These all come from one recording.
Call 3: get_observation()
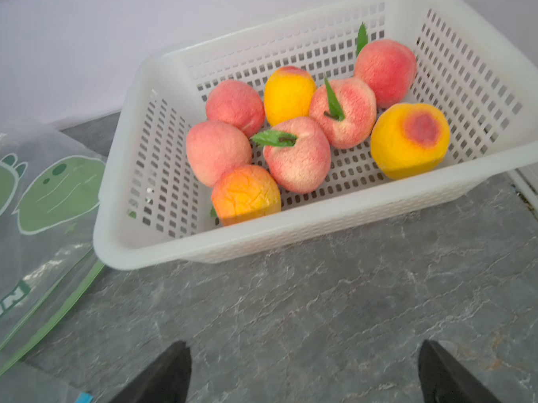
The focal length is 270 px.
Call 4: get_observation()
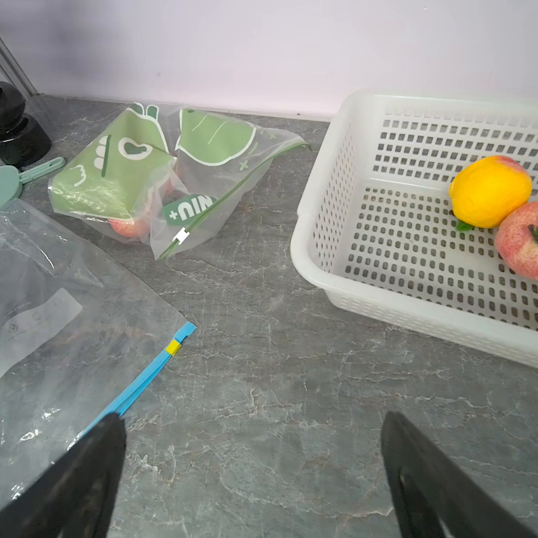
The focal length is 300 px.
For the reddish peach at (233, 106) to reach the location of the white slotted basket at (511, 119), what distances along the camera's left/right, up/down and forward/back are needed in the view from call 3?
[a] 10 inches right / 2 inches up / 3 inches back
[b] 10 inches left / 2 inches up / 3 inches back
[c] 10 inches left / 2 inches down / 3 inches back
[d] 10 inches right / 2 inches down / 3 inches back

[d]

